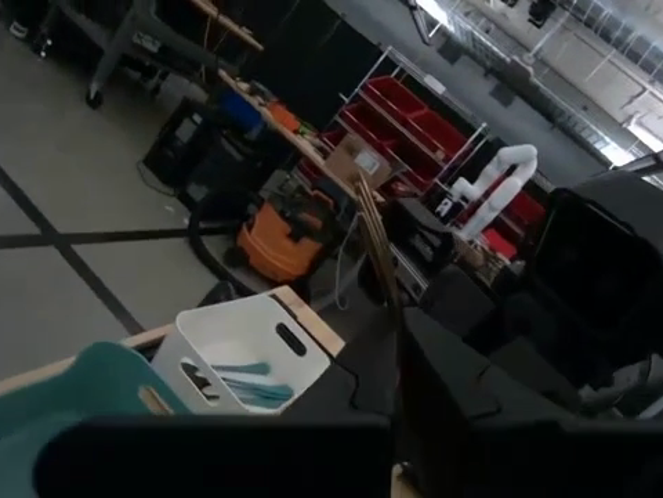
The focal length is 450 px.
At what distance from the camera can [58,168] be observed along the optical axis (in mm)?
2348

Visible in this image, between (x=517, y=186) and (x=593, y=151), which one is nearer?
(x=517, y=186)

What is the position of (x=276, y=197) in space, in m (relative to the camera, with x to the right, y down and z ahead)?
(-0.322, -0.310, 2.720)

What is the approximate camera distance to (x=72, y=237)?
6.554ft

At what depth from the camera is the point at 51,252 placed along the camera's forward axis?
1835 millimetres

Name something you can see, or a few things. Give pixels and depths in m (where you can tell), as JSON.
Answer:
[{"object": "white bin", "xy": [241, 363], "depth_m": 0.596}, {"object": "thin gold strip", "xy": [380, 270]}]

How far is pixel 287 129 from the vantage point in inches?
115.16

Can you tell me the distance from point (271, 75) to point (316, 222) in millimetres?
2181

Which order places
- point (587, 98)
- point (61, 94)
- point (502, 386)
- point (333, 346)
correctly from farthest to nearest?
point (587, 98) → point (61, 94) → point (333, 346) → point (502, 386)

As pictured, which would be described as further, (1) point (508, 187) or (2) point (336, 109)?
(2) point (336, 109)

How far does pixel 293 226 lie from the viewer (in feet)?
8.57

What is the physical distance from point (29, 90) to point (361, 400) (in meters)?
3.42

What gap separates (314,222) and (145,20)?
6.452 feet

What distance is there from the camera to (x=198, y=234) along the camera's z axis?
263.0 centimetres

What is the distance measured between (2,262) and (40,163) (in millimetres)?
825

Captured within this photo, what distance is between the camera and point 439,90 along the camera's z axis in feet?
14.02

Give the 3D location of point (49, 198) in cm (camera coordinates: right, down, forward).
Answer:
(-127.3, -22.7, 209.5)

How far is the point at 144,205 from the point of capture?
8.532ft
